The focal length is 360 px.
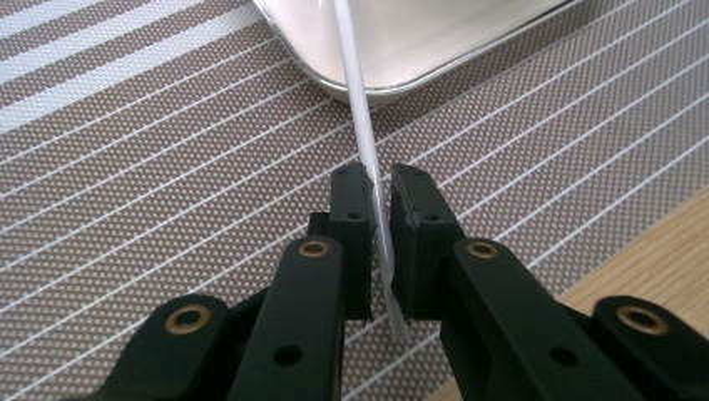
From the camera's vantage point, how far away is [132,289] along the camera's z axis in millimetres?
113

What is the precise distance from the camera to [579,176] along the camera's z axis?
5.08 inches

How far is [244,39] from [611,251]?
15.7cm

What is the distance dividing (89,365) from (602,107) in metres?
0.196

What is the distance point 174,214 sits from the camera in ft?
0.398

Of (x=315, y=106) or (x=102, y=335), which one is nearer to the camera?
(x=102, y=335)

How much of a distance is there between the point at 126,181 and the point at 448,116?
118mm

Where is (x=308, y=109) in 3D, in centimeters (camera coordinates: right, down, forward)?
(-1.7, -3.4, 13.6)

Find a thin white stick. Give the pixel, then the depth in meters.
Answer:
(360,126), 0.105 meters

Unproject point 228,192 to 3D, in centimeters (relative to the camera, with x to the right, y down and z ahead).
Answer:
(-4.3, -0.3, 12.4)

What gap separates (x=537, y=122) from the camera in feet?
0.447

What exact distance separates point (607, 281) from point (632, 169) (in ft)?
0.145

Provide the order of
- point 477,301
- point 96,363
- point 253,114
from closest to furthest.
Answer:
point 477,301, point 96,363, point 253,114

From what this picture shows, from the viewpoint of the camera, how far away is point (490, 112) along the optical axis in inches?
5.40

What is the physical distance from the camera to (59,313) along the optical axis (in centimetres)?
11.0

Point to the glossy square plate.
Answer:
(402, 32)

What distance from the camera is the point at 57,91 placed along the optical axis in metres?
0.138

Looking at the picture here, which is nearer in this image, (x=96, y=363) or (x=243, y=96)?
(x=96, y=363)

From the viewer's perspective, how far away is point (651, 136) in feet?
0.444
